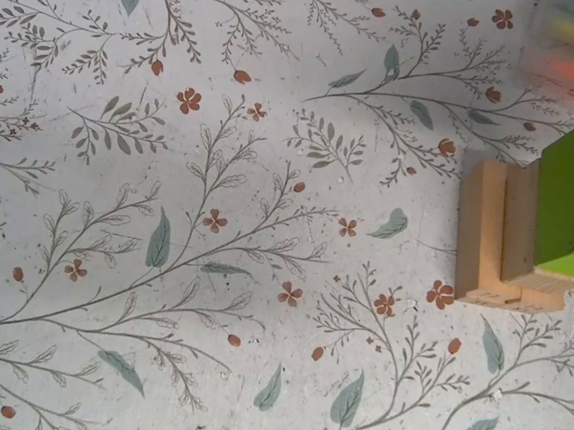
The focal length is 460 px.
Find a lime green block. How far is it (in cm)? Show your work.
Position in the image: (560, 182)
Opposite edges: (557, 259), (558, 139)
Size in pixels = √((558 − 557)² + (259 − 139)²) = 120 px
Physical size ≈ 5.7 cm
Depth = focal length × physical size / size in pixels = 460 × 5.7 / 120 = 21.9 cm
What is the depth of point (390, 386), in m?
0.269
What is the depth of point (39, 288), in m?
0.270
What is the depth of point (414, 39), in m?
0.327
